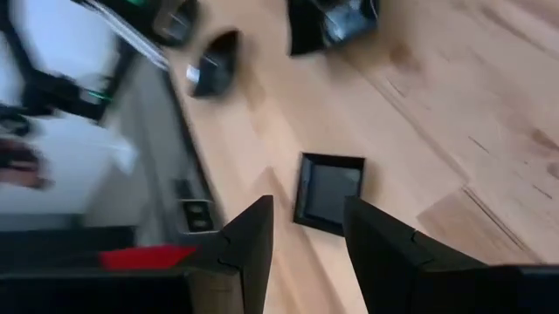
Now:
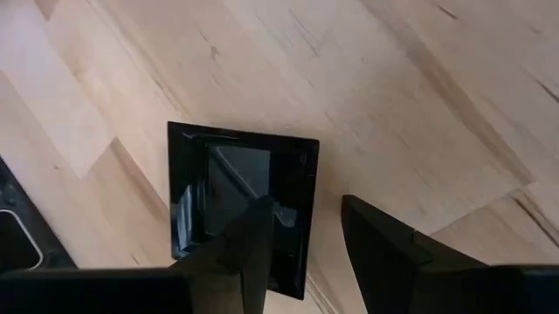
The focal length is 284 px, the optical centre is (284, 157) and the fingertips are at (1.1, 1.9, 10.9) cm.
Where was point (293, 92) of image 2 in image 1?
[359, 141]
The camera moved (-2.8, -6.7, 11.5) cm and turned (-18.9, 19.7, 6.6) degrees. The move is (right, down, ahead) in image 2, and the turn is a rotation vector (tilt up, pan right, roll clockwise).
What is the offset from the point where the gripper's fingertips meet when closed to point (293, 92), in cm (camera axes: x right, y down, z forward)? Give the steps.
Same point in image 1: (359, 141)
Lens distortion: small
Corrected for the turn = (359, 141) rotated by (18.9, -19.7, -6.6) degrees = (253, 39)
Shift in y = 39 - 92 = -53 px
Pixels from centre = 39 - 157 = -118 px
Depth = (focal length * move down - pixels from centre * move ahead) / shift = (284 * (-6.7) - (-118) * 11.5) / (-53) = (-1902.8 - (-1357)) / (-53) = -545.8 / (-53) = 10.3 cm
Right of the camera = (x - centre x) * depth / focal length = (293 - 284) * 10.3 / 284 = 0.3 cm
Down from the camera = (y - centre y) * depth / focal length = (92 - 157) * 10.3 / 284 = -2.4 cm
Offset = (right, down, depth) - fingertips = (0.3, -2.4, 10.3) - (1.1, 1.9, 10.9) = (-0.8, -4.3, -0.6) cm
Between the fingers? no
